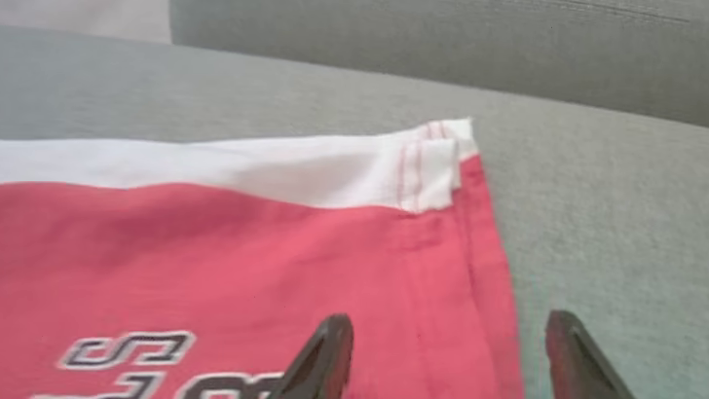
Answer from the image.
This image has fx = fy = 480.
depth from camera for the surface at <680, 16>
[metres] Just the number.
0.330

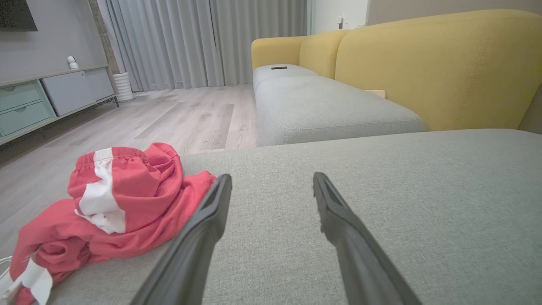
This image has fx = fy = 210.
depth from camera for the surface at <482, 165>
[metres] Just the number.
0.347

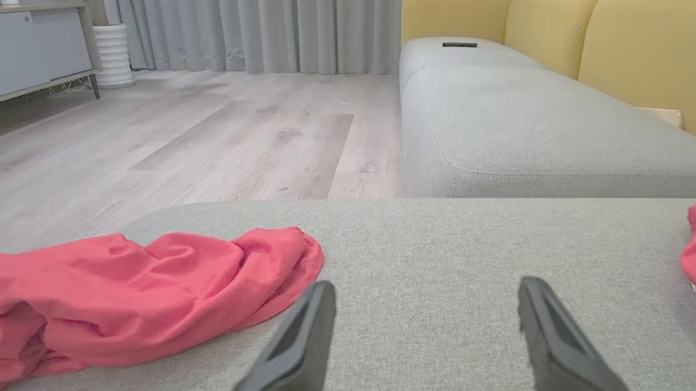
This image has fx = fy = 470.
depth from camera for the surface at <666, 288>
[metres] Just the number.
0.305

